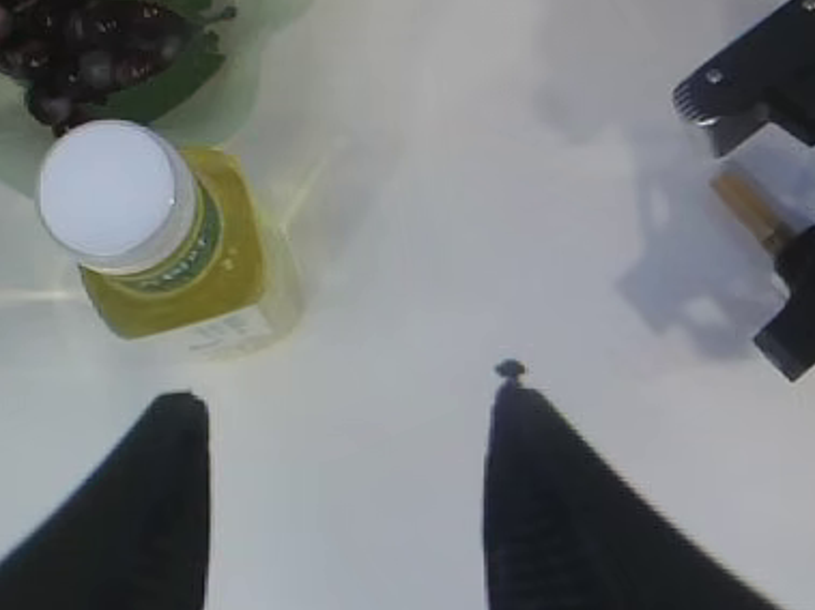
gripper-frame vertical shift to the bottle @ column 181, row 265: 6.0 centimetres down.
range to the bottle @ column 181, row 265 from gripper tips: 19.5 centimetres.
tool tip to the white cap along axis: 16.1 centimetres.
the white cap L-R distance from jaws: 6.0 centimetres left.
